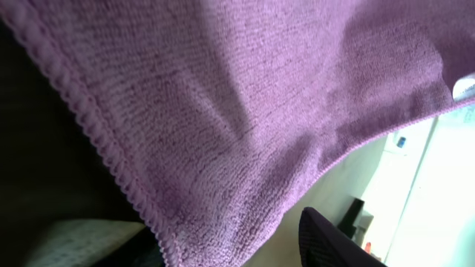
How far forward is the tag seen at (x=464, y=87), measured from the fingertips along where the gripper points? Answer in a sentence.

Projected onto the approach axis, the distance from the fingertips to the tag seen at (x=464, y=87) comes to 9.4 cm.

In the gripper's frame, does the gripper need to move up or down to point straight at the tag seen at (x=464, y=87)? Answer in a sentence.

To aim directly at the tag seen at (x=464, y=87), the end effector must shift, in its own frame, up.

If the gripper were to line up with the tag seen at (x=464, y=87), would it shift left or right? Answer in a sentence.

The lateral correction needed for the tag seen at (x=464, y=87) is to the right.

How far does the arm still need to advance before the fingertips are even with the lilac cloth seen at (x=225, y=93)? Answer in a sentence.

The axial distance from the jaws to the lilac cloth seen at (x=225, y=93) is 2.0 cm.

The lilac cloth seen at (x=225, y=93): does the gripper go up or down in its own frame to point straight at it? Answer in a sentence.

For pointing at the lilac cloth seen at (x=225, y=93), the required vertical shift in the gripper frame is up.

